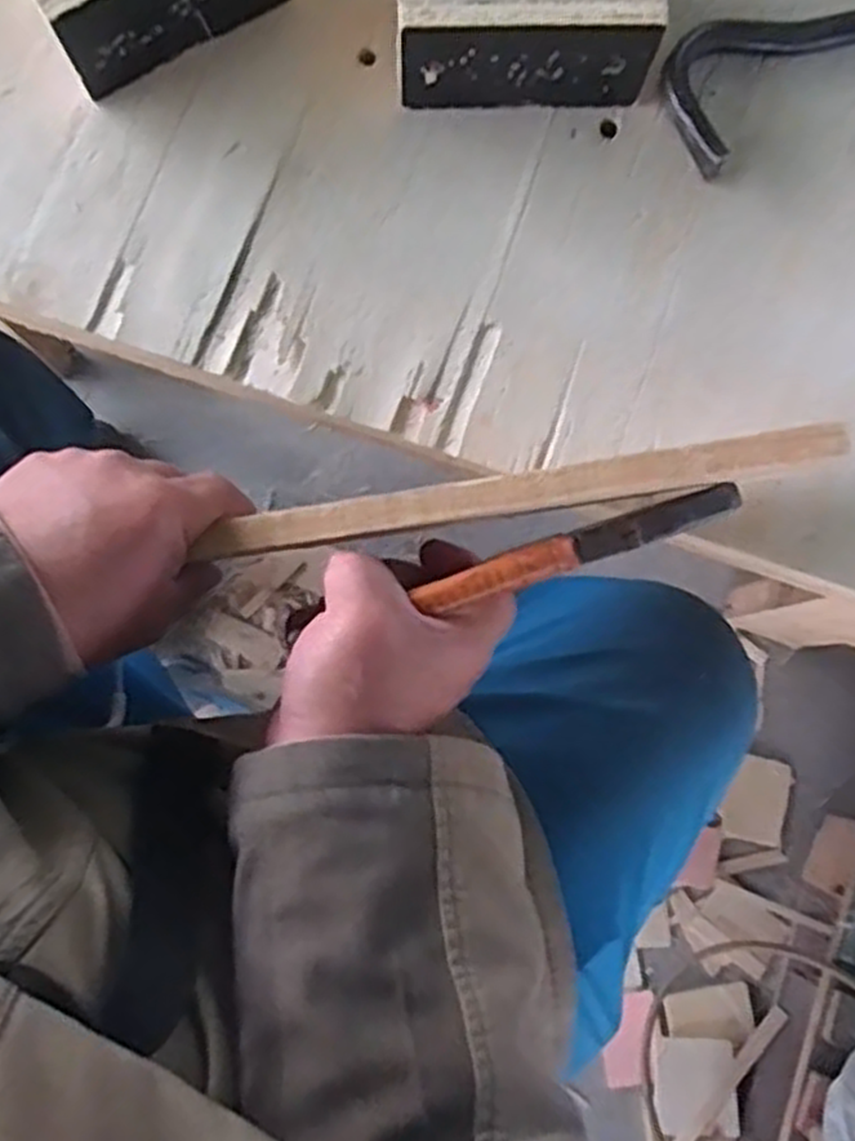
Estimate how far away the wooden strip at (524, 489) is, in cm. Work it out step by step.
Edge pixels: (194, 548), (849, 443)
Physical size ≈ 27.4 cm
Size in pixels = √((849 - 194)² + (548 - 443)²) = 663 px
Focal length ≈ 890 px
Distance = focal length × physical size / size in pixels = 890 × 27.4 / 663 = 36.8 cm
